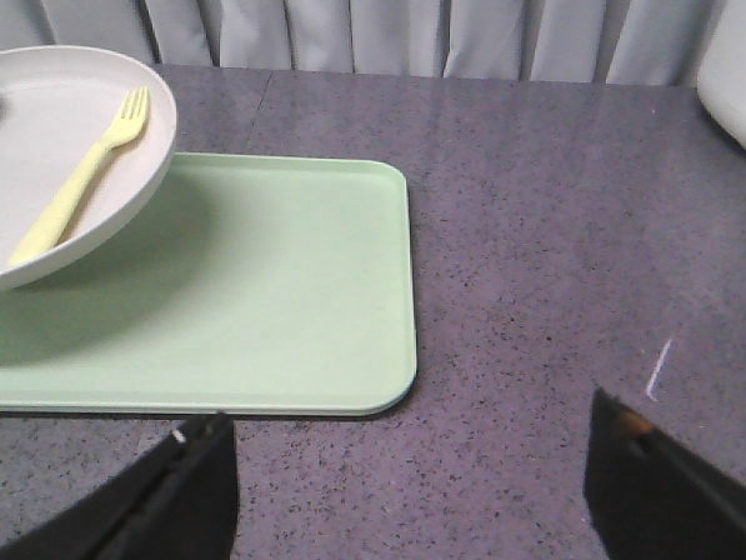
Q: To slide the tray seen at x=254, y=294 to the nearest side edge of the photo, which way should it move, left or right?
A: left
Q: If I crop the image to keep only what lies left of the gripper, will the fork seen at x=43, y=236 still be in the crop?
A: yes
